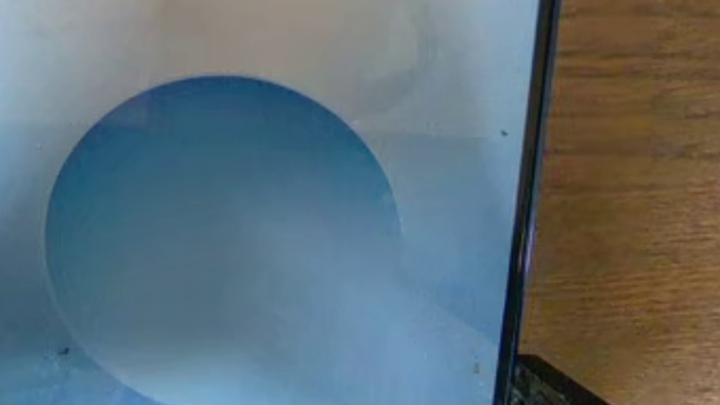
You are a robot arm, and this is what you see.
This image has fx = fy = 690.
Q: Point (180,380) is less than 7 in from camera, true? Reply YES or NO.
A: YES.
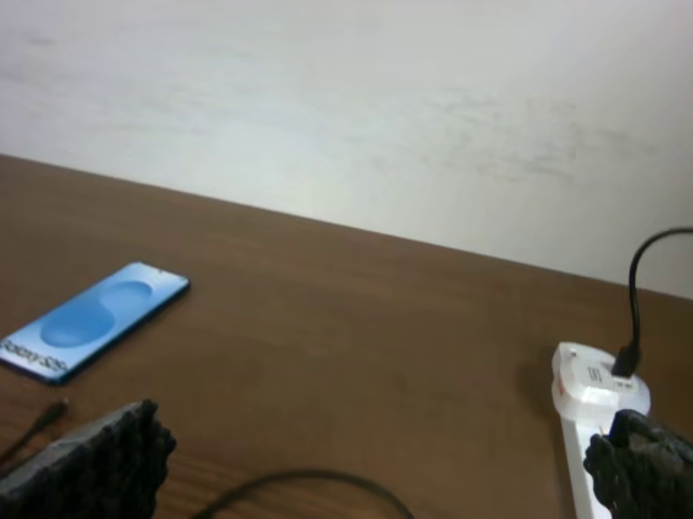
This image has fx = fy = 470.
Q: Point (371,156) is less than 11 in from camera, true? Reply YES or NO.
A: NO.
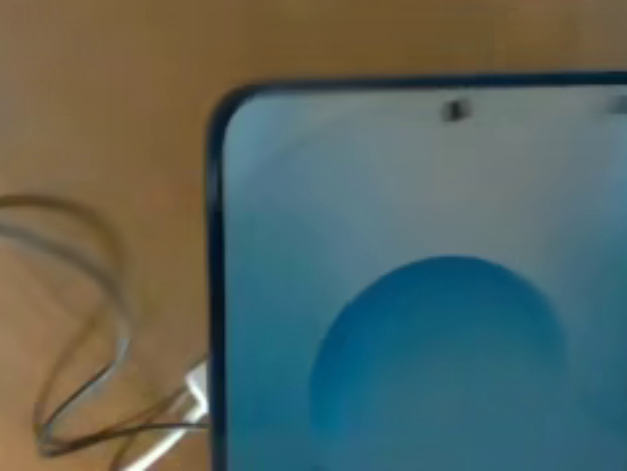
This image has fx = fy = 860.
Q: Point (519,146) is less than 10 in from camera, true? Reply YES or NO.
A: YES.
